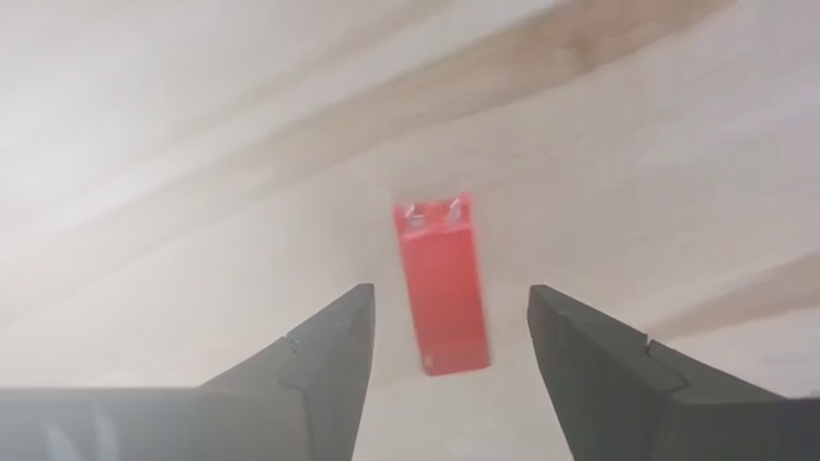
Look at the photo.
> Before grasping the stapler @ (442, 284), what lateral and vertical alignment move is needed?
3 millimeters to the left; 12 millimeters up.
